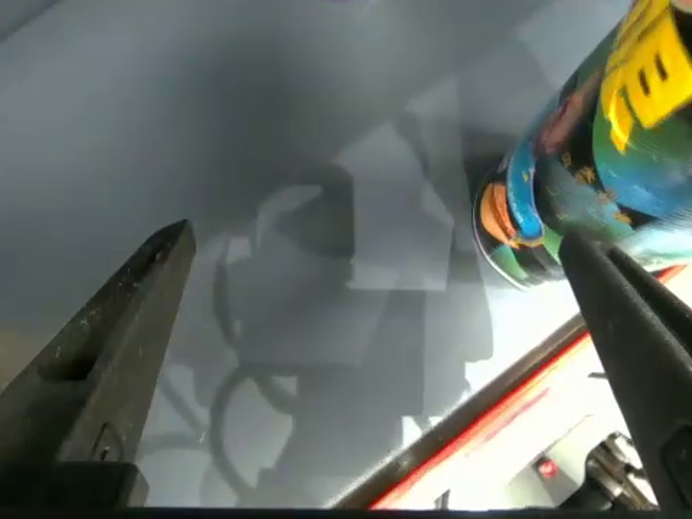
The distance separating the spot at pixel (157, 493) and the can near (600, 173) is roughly 8 in.
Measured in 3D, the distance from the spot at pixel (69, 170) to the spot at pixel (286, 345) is 5 in.
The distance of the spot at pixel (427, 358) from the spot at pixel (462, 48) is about 6 in.
